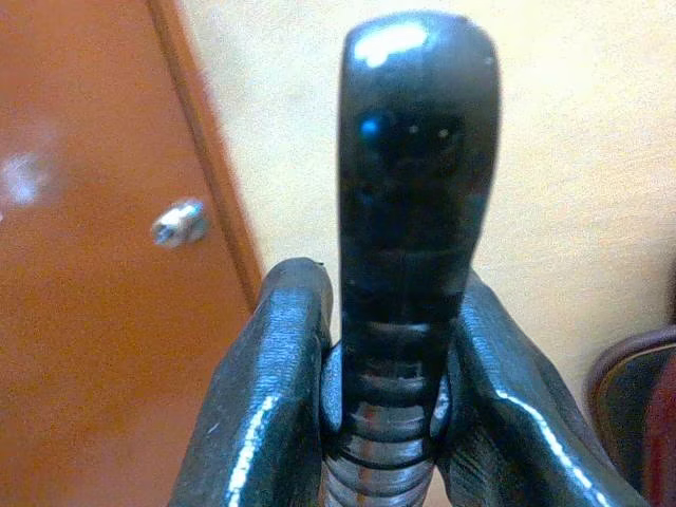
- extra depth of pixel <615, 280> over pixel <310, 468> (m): 0.445
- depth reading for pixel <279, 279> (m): 0.079
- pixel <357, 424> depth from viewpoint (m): 0.068
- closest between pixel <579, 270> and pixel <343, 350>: pixel <343, 350>
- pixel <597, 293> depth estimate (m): 0.519
